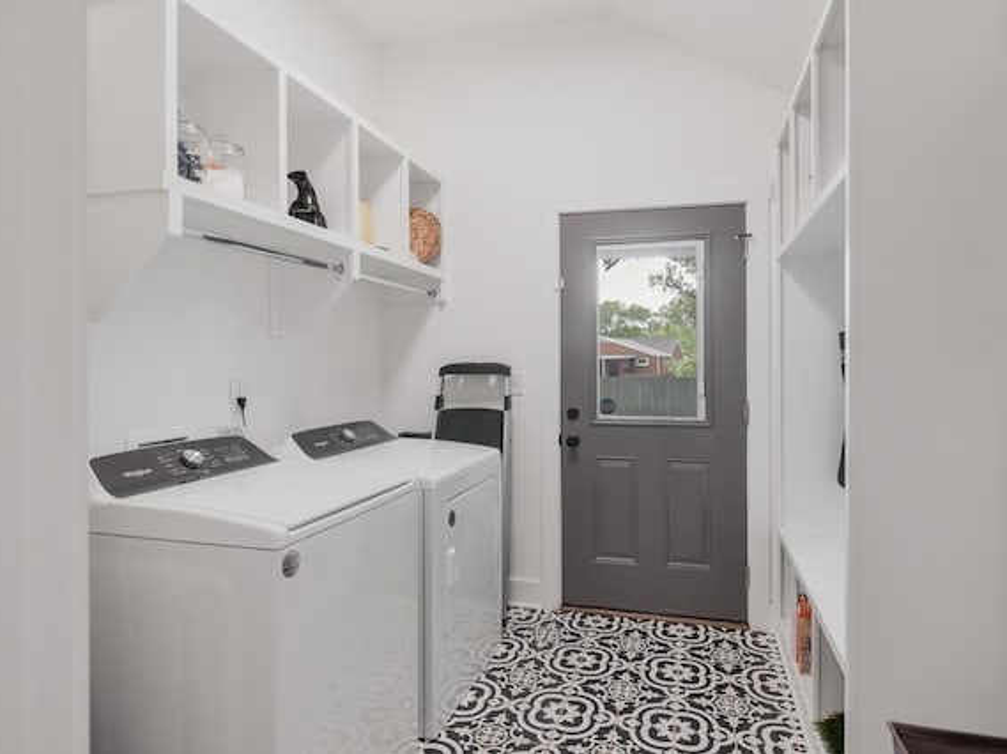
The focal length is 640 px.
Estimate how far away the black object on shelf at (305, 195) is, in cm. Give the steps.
Edge pixels: (298, 169), (318, 226)
Real span ≈ 21.4 cm
Span in pixels = √((318 - 298)² + (226 - 169)²) = 60 px
Distance = focal length × real span / span in pixels = 640 × 21.4 / 60 = 228.3 cm
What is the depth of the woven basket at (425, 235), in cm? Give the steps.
Edge pixels: (424, 208), (424, 263)
Real span ≈ 27.3 cm
Span in pixels = 263 - 208 = 55 px
Distance = focal length × real span / span in pixels = 640 × 27.3 / 55 = 317.7 cm
